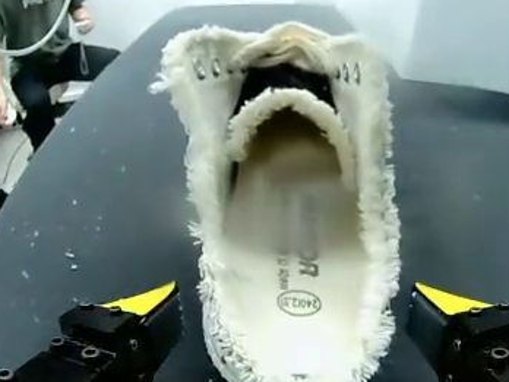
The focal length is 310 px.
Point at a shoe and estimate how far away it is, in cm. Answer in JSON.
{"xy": [312, 347], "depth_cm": 9.7}
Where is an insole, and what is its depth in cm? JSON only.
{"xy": [291, 281], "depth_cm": 11.8}
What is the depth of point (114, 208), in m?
0.174
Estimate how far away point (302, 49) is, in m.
0.173
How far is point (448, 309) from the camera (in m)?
0.077
